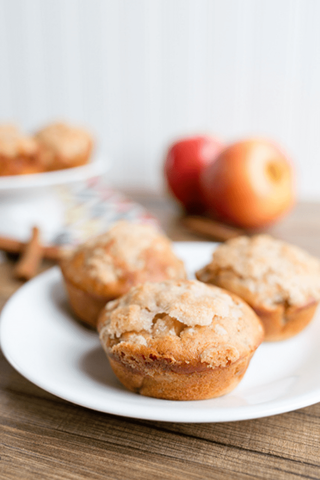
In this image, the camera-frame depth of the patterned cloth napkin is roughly 59.0 cm.
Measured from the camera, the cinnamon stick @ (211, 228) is 56.0 cm away.
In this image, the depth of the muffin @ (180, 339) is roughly 36.3 cm.
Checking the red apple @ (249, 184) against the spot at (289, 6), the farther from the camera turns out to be the spot at (289, 6).
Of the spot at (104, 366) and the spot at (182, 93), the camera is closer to the spot at (104, 366).
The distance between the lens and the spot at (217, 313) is 37.2 cm.
